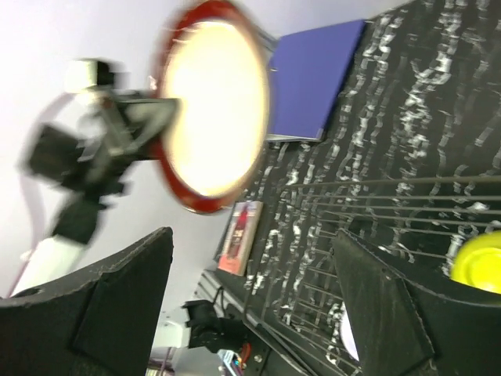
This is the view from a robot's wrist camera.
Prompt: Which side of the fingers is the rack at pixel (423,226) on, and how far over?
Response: 10 in to the right to line up with the rack at pixel (423,226).

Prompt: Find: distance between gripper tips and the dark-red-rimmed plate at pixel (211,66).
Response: 8 in in a straight line.

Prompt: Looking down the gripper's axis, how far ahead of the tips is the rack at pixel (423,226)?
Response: 6 in or so.

